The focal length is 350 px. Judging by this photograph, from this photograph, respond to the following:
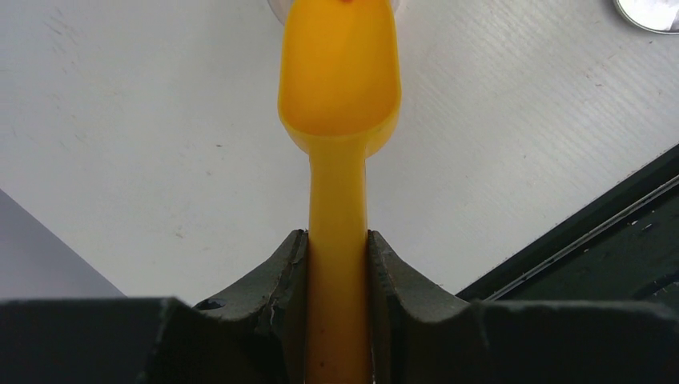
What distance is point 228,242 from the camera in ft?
1.294

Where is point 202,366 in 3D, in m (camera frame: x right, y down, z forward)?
(-0.017, 0.020, 0.040)

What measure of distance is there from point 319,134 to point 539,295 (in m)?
0.283

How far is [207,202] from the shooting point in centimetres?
38.2

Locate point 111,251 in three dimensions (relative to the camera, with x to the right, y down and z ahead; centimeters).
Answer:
(-31.1, 7.4, 46.0)

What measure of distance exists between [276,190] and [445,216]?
166 mm

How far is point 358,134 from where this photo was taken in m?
0.145

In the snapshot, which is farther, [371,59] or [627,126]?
[627,126]

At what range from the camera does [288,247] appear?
11.7cm

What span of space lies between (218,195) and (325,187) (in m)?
0.273

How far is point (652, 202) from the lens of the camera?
26.7cm

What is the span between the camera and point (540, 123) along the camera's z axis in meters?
0.264

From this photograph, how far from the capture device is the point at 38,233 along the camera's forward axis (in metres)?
0.490

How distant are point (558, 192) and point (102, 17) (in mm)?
446

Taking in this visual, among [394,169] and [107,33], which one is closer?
[394,169]

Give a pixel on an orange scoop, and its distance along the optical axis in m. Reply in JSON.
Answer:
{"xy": [339, 71], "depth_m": 0.156}

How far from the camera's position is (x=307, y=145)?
0.147 meters

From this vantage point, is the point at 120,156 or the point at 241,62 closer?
the point at 241,62
